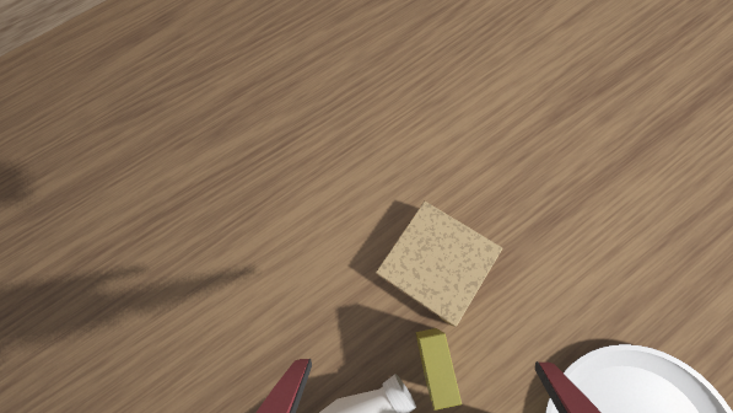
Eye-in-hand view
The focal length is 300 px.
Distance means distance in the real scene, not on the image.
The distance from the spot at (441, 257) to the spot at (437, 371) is 3.9 in.
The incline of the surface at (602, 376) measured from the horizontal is 1 deg.
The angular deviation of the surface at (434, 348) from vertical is 90 deg.
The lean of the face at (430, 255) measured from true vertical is 90 deg.
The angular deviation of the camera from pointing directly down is 21 deg.
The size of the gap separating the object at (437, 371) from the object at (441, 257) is 0.4 in.
